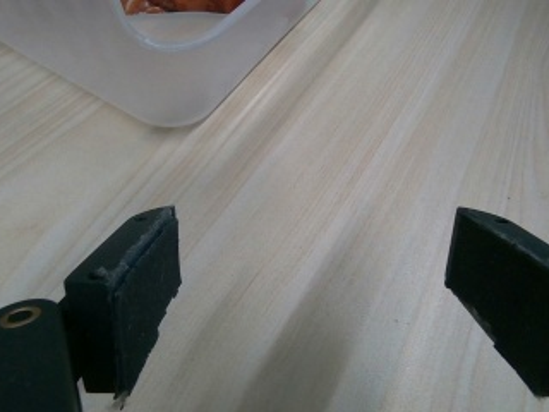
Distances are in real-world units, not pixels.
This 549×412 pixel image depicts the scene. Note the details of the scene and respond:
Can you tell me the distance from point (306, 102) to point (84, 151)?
0.104 m

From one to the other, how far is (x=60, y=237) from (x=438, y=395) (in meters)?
0.146

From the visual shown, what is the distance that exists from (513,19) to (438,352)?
0.239m

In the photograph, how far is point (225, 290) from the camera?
5.35 inches

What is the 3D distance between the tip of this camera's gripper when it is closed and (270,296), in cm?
3.7

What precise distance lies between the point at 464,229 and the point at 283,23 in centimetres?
15.3

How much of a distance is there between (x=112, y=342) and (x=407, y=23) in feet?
0.803

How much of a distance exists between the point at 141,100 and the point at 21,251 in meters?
0.070

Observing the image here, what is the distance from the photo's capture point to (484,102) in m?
0.205

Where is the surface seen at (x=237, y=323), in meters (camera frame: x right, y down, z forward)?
(-0.013, 0.041, 0.131)

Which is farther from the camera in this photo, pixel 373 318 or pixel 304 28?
pixel 304 28

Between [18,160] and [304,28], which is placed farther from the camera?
[304,28]

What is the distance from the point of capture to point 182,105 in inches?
5.95

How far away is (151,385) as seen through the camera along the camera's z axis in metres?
0.118

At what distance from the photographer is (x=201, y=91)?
152 mm

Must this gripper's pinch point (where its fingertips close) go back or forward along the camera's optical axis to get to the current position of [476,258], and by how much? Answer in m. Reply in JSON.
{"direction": "back", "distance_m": 0.032}

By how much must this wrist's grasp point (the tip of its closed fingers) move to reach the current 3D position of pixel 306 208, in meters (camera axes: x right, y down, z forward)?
(0.002, -0.006, 0.043)

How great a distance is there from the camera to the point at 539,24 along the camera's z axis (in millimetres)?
251

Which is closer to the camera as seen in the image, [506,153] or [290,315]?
[290,315]

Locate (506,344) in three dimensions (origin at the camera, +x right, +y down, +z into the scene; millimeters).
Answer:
(47, 28, 73)

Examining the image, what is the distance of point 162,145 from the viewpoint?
16.3 centimetres

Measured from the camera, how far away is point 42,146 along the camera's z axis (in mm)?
155

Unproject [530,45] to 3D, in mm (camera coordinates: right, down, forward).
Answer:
(167, -105, 238)

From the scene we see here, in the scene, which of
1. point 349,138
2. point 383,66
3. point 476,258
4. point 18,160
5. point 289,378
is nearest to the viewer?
point 476,258

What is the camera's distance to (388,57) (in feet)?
0.697

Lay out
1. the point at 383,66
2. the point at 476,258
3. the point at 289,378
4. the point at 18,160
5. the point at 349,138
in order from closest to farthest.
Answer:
the point at 476,258 → the point at 289,378 → the point at 18,160 → the point at 349,138 → the point at 383,66

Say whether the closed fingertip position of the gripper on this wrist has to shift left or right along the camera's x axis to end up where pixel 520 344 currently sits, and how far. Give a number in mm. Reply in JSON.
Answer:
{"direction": "right", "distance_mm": 36}
